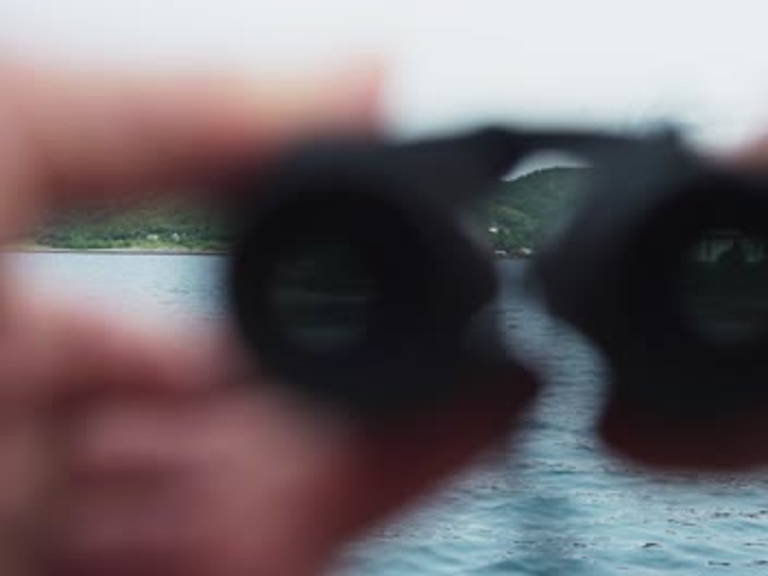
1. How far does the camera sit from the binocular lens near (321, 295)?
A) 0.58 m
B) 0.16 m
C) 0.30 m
C
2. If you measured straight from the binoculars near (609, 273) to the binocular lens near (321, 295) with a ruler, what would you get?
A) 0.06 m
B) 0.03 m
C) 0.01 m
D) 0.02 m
A
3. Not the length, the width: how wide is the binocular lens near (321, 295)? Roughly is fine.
0.02 m
